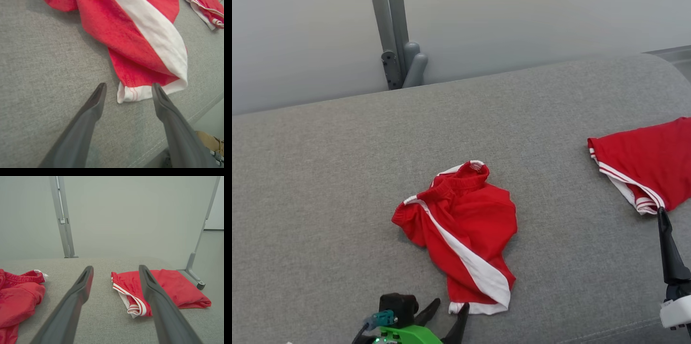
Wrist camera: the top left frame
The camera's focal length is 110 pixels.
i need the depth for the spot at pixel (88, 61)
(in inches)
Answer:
Depth: 4.7 in.
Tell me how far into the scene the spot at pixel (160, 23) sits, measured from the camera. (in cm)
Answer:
It's 9.4 cm away.
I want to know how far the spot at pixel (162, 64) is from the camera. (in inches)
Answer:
About 4.1 in from the camera.
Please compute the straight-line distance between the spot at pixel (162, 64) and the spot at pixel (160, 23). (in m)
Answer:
Around 0.037 m.
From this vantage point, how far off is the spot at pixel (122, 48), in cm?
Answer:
The depth is 10.9 cm.
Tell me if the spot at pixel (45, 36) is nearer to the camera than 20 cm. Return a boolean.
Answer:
true
